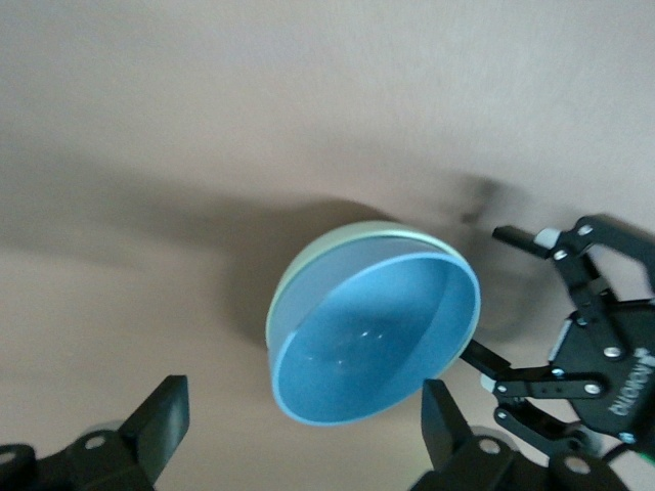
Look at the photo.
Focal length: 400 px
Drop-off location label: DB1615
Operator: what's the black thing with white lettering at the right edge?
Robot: It's a robot gripper.
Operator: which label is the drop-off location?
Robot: DB1615
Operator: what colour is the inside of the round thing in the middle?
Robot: Light blue
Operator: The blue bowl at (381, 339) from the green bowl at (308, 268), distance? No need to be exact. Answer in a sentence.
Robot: The direct distance between the blue bowl at (381, 339) and the green bowl at (308, 268) works out to 10 cm.
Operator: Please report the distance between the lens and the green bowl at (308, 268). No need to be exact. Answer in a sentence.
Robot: Along the camera's viewing axis, the green bowl at (308, 268) is 21 cm out.
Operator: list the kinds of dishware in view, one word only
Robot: Bowls
